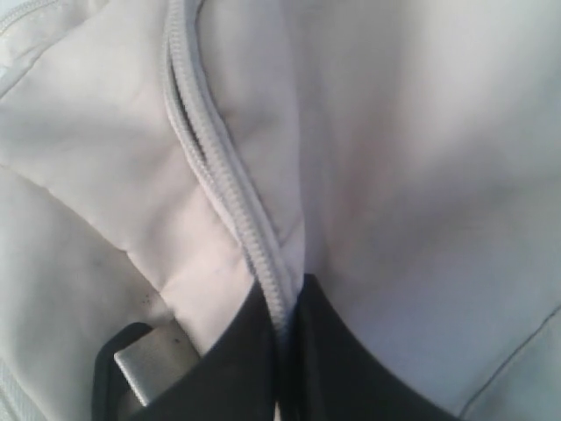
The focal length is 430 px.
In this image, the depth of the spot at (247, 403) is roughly 0.06 metres.
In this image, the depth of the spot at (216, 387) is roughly 0.07 metres.
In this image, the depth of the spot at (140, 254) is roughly 0.15 metres.
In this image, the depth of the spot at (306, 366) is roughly 0.08 metres.
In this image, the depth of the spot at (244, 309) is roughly 0.10 metres.
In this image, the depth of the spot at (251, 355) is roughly 0.08 metres.
